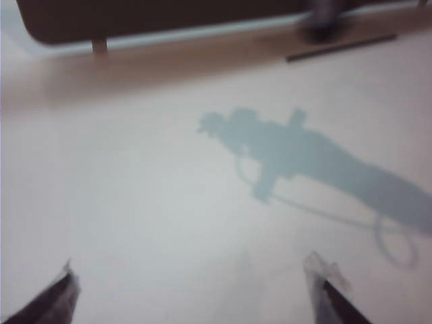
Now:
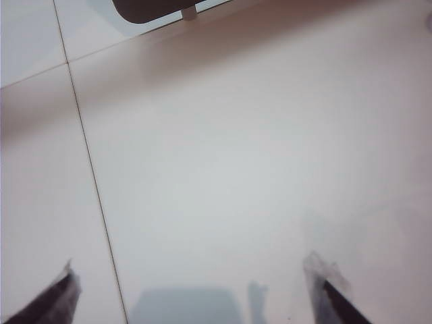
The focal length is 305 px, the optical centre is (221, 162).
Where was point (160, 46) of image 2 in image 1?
[68, 71]
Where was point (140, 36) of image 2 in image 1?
[47, 60]
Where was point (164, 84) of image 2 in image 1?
[68, 103]
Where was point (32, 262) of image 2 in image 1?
out of view
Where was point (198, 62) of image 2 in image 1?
[105, 89]
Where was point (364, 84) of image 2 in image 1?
[243, 123]
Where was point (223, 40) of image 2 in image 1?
[131, 75]
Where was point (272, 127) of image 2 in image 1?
[169, 148]
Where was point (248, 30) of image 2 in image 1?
[154, 71]
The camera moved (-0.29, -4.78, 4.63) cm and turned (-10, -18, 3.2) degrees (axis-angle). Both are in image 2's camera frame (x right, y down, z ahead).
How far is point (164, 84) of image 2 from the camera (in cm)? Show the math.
In image 1: (68, 103)
Lens distortion: small
Corrected for the turn = (68, 103) rotated by (10, 18, -3.2) degrees = (166, 60)
Parallax in y = 60 - 84 = -24 px
Pixels from centre = 60 - 162 = -102 px
Depth = (focal length × move down - pixels from centre × move ahead) / parallax = (305 × (-4.78) - (-102) × 4.63) / (-24) = (-1457.9 - (-472.26)) / (-24) = -985.64 / (-24) = 41.1 cm
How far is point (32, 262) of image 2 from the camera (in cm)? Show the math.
In image 1: out of view, so can't triangulate
Depth ≈ 29.9 cm
